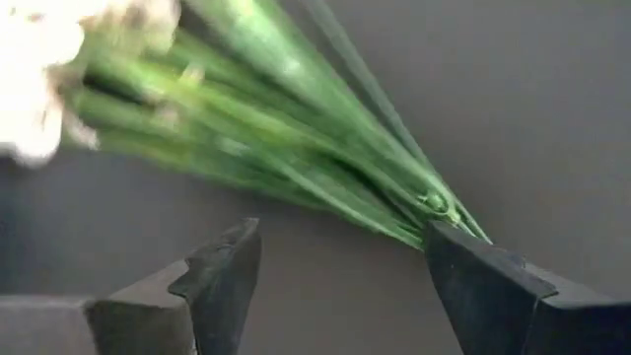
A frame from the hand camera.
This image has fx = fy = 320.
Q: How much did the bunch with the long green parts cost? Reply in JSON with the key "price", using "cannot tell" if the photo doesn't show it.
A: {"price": "cannot tell"}
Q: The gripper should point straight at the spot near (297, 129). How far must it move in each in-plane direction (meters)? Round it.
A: 0.02 m to the left, 0.03 m up.
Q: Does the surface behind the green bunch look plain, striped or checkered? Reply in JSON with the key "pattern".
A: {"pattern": "plain"}
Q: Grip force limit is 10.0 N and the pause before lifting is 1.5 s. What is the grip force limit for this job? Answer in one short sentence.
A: The grip force limit is 10.0 N.
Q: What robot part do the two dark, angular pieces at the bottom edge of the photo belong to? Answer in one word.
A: Gripper
